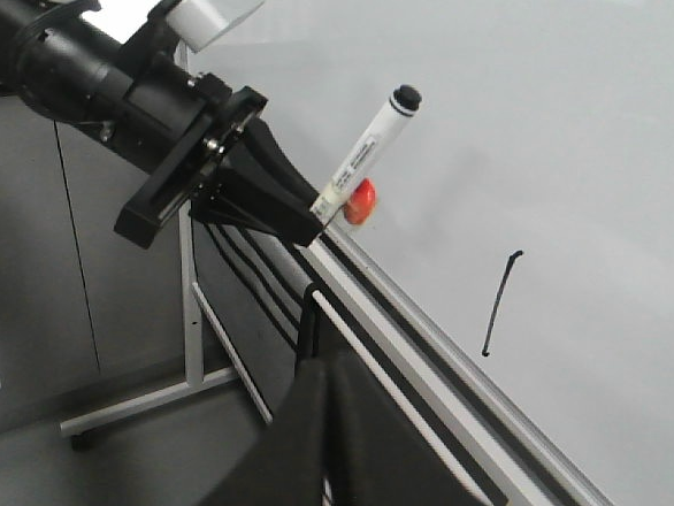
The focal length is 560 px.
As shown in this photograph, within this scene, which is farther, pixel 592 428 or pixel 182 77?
pixel 592 428

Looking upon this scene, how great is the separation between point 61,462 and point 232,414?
0.366m

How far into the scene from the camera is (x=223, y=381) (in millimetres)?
1346

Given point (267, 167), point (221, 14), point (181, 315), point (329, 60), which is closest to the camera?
point (221, 14)

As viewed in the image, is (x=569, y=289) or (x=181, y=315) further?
(x=181, y=315)

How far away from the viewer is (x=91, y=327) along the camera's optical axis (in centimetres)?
113.6

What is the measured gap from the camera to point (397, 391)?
521mm

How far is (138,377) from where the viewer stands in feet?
4.188

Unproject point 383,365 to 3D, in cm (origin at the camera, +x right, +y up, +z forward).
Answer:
(4.4, -10.6, 53.5)

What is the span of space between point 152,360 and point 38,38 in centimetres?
107.4

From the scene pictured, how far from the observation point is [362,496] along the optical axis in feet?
0.226

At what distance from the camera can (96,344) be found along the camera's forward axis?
3.834 ft

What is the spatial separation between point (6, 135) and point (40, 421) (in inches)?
26.86

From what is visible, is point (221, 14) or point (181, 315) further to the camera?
point (181, 315)

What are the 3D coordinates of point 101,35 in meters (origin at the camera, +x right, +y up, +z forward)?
(-0.122, 0.113, 0.292)

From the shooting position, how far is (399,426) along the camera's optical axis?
0.085 metres

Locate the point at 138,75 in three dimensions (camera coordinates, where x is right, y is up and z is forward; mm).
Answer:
(-101, 90, 287)

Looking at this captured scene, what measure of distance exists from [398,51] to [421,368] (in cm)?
25.4

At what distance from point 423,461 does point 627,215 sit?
257mm

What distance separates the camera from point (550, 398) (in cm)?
36.2

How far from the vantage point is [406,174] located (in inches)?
17.18

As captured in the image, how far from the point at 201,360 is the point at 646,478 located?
1.065 m

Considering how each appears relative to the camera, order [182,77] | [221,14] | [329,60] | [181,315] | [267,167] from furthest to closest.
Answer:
[181,315]
[329,60]
[267,167]
[182,77]
[221,14]
